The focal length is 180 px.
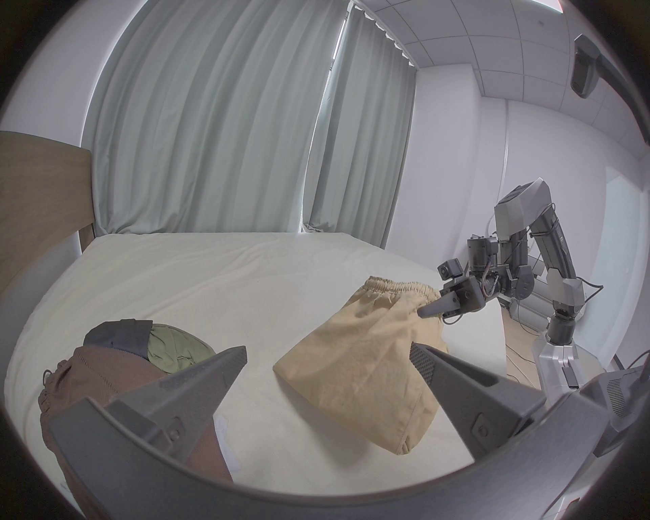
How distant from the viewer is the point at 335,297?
0.569 m

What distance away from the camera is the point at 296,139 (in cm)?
112.1

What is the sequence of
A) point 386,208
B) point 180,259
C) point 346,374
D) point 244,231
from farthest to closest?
point 386,208, point 244,231, point 180,259, point 346,374

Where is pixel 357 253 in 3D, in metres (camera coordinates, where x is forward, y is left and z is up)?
(1.150, -0.217, 0.044)

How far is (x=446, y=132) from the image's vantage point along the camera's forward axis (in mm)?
1532

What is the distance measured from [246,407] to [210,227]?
1.119 metres

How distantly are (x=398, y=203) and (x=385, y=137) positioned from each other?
84.7 cm

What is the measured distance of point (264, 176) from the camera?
43.65 inches

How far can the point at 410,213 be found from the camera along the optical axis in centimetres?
204.0

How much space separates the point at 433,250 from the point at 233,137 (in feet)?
7.372

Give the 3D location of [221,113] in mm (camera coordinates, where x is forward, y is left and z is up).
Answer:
(759, 620, 881)

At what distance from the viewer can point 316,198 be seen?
1.486m

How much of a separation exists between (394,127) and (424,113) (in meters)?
0.593

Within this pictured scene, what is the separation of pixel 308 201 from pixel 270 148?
0.525 m

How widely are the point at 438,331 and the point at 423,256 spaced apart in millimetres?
2095

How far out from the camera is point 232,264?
633mm

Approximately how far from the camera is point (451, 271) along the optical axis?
26.1cm

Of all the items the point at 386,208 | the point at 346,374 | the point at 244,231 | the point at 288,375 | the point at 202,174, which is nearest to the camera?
the point at 346,374

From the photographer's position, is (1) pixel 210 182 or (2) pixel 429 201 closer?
(1) pixel 210 182

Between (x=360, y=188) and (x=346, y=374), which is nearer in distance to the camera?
(x=346, y=374)

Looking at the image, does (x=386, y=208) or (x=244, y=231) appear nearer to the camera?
(x=244, y=231)

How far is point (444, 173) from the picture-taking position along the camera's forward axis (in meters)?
1.673

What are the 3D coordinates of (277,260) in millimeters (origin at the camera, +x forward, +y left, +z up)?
(766, 211, -2)
